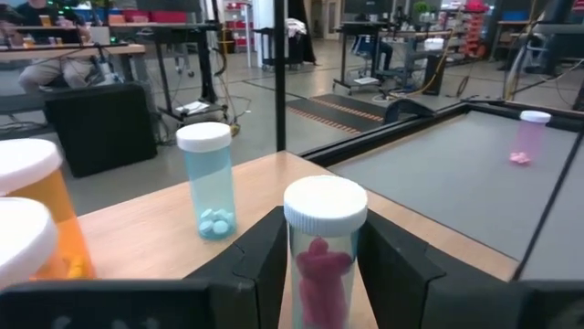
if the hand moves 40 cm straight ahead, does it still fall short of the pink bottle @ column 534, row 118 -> no
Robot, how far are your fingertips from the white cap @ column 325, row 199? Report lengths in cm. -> 1.7 cm
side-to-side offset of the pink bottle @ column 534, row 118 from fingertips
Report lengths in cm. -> right 26.4 cm
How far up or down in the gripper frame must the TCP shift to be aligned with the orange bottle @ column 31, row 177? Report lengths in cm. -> up 1.6 cm
